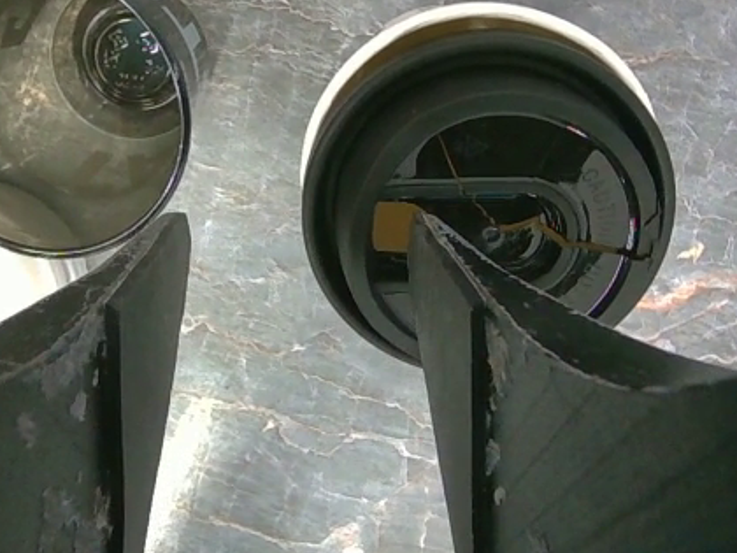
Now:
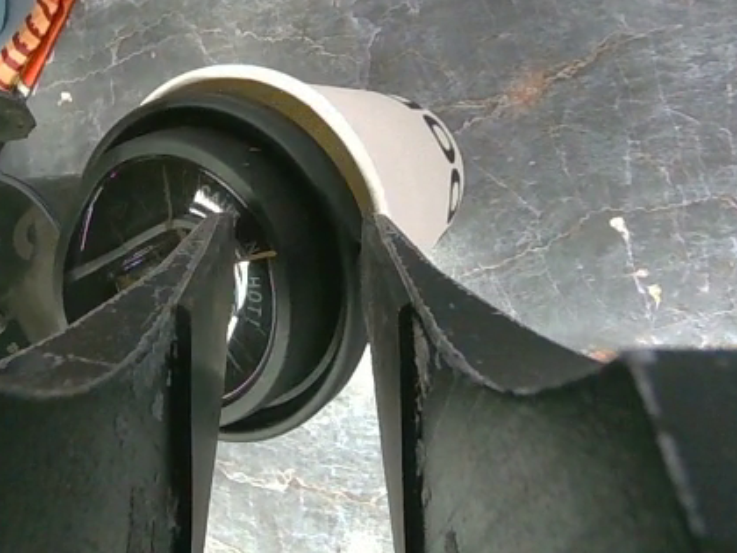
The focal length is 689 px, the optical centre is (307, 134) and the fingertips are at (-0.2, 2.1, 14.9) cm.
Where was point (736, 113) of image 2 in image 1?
[724, 142]
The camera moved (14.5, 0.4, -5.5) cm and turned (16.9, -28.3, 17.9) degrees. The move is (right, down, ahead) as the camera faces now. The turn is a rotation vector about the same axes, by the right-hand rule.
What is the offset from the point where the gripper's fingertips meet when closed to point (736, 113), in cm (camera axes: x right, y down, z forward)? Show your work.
Match in image 1: (724, 142)
Lens distortion: small
Without the rotation = (724, 142) rotated by (-16.9, 28.3, -17.9) degrees = (1498, 125)
Shift in x = 1498 - 736 = 762 px
Pixels from centre = 1498 - 307 = 1191 px
Depth = (focal length × move right - pixels from centre × move ahead) / shift = (689 × 14.5 - 1191 × (-5.5)) / 762 = (9990.5 - (-6550.5)) / 762 = 16541 / 762 = 21.7 cm
Right of the camera ≈ 13.7 cm
Down from the camera ≈ -0.7 cm
From the fingertips = (right, down, depth) - fingertips = (13.7, -0.7, 21.7) - (-0.2, 2.1, 14.9) = (13.9, -2.8, 6.8) cm
Would closing now pinch that exact spot? no
